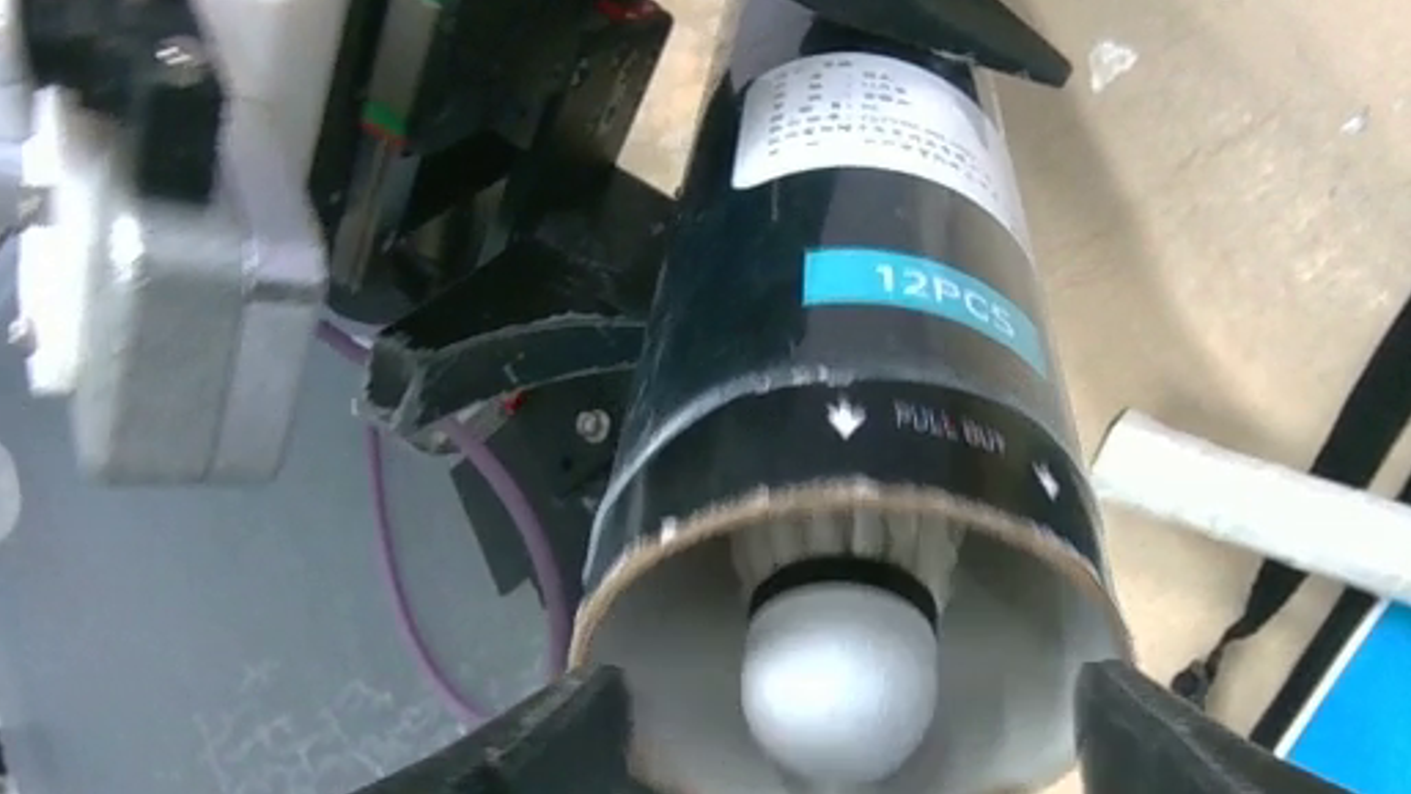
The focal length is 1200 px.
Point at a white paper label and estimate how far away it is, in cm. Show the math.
Pixel: (846, 108)
Edge pixels: (746, 109), (1010, 162)
Size in the image = sqrt((1010 - 746)**2 + (162 - 109)**2) = 269 px
Actual size ~ 4.6 cm
Depth = focal length * actual size / size in the image = 1200 * 4.6 / 269 = 20.5 cm
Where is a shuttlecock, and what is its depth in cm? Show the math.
Pixel: (846, 570)
Edge pixels: (748, 647), (937, 647)
Size in the image = 937 - 748 = 189 px
Actual size ~ 2.2 cm
Depth = focal length * actual size / size in the image = 1200 * 2.2 / 189 = 14.0 cm
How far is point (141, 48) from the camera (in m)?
0.133
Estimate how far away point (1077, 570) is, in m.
0.134
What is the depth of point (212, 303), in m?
0.145
